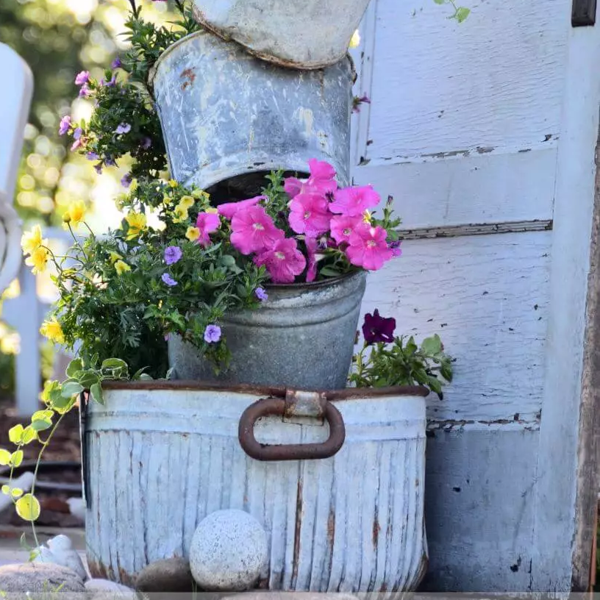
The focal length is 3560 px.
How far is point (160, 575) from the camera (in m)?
4.719
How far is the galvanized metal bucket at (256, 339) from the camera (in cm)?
482.2
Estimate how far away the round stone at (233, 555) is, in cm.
468.2
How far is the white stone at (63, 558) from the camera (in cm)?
489.8
